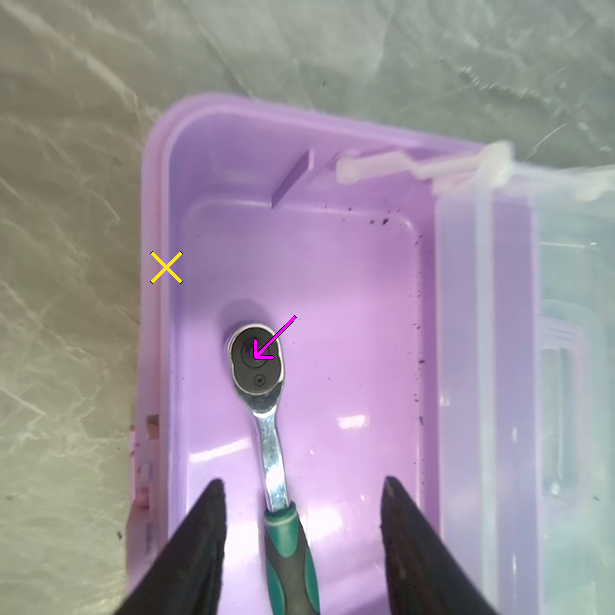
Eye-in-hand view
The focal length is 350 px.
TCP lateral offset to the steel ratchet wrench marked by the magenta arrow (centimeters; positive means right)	-2.1
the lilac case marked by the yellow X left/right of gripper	left
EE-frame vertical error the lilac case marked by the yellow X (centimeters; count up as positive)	+5.1
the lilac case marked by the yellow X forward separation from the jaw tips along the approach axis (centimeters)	3.3
